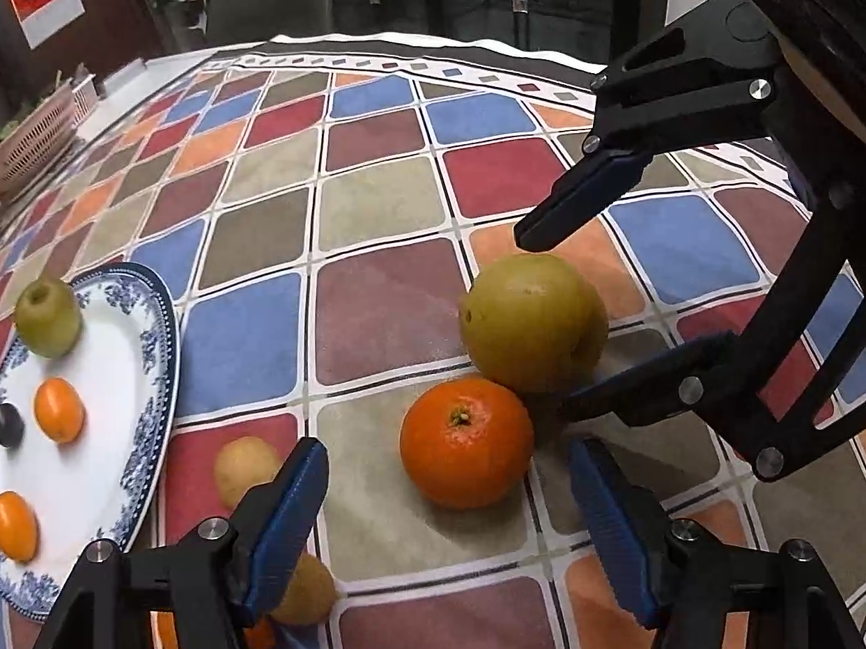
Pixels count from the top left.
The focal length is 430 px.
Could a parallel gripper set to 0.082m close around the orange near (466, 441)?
yes
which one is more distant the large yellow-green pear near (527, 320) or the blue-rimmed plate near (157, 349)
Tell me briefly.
The blue-rimmed plate lies farther out.
